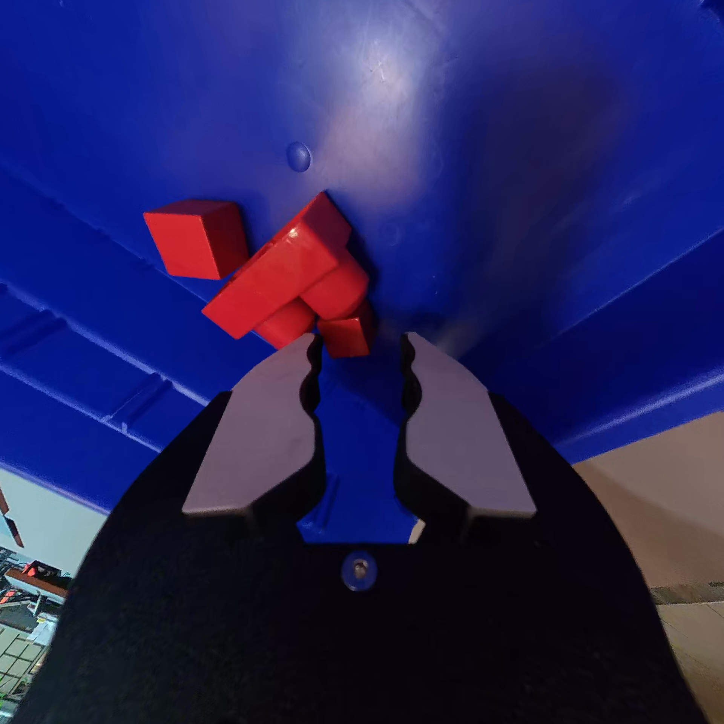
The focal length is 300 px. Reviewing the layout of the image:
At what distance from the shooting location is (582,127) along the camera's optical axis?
0.309 ft

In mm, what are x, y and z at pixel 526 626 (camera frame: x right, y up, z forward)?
(23, -37, 43)

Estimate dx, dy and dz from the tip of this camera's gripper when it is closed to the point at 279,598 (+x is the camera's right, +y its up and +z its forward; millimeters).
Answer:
(-12, -47, -97)

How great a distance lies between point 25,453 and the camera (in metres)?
0.101

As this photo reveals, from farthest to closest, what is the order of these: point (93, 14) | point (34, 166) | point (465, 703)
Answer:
point (34, 166), point (93, 14), point (465, 703)

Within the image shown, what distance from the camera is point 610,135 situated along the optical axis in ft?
0.308

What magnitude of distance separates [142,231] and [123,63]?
0.063 metres

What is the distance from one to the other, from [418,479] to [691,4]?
0.135 m

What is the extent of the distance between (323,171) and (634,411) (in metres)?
0.136

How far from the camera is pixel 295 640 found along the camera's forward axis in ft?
0.137

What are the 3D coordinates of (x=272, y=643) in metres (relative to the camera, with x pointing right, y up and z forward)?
(-0.012, -0.039, 0.042)

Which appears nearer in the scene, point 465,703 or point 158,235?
point 465,703

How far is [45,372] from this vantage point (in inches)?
4.49

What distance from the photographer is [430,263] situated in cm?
12.9

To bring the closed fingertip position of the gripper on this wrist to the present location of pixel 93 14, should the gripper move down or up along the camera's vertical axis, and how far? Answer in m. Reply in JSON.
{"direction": "up", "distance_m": 0.106}

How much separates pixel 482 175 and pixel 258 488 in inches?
4.74

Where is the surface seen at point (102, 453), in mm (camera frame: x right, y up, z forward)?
(-96, -34, 112)

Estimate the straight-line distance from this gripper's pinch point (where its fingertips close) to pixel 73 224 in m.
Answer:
0.151

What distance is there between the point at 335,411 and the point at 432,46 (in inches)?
6.09

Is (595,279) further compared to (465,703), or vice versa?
(595,279)

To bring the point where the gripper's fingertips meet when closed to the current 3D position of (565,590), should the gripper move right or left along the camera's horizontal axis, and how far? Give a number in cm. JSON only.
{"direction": "right", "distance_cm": 3.3}

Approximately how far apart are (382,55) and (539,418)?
13.8 centimetres

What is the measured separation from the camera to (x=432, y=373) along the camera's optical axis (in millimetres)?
100

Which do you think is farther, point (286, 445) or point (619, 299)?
point (619, 299)

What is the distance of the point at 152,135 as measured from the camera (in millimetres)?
121

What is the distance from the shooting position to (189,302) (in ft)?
0.527

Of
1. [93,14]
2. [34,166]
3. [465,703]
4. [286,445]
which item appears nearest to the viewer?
[465,703]
